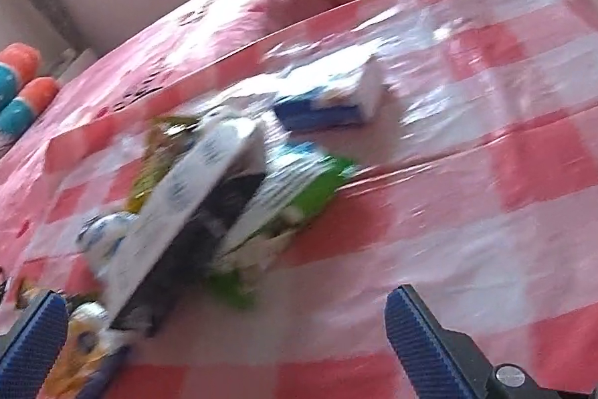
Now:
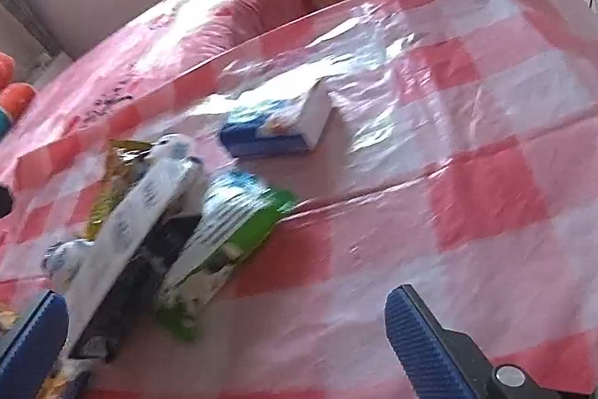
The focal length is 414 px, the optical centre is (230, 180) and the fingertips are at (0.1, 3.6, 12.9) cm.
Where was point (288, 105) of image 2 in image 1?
[344, 77]
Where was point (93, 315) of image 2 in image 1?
[139, 284]
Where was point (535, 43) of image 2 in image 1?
[578, 28]
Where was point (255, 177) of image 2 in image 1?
[313, 145]
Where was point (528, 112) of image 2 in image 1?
[577, 87]
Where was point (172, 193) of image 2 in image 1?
[236, 150]
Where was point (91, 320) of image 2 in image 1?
[136, 289]
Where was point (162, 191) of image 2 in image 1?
[225, 149]
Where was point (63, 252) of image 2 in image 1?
[102, 225]
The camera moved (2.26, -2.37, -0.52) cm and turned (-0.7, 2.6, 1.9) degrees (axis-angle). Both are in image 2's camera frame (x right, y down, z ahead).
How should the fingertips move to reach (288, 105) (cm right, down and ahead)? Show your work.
Same point in image 1: (344, 77)
Lens distortion: too large to triangulate
Depth ≈ 27.1 cm
Right of the camera = (x − centre x) × depth ÷ focal length = (288 − 230) × 27.1 ÷ 414 = 3.8 cm
Down from the camera = (y − centre y) × depth ÷ focal length = (105 − 180) × 27.1 ÷ 414 = -4.9 cm
Offset = (right, down, depth) − fingertips = (3.8, -4.9, 27.1) − (0.1, 3.6, 12.9) = (3.7, -8.5, 14.2) cm
Between the fingers? no
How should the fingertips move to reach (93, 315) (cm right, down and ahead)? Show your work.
Same point in image 1: (139, 284)
Lens distortion: too large to triangulate
Depth ≈ 21.9 cm
Right of the camera ≈ -7.9 cm
Down from the camera ≈ 7.8 cm
Offset = (right, down, depth) − fingertips = (-7.9, 7.8, 21.9) − (0.1, 3.6, 12.9) = (-8.0, 4.2, 9.0) cm
Between the fingers? no
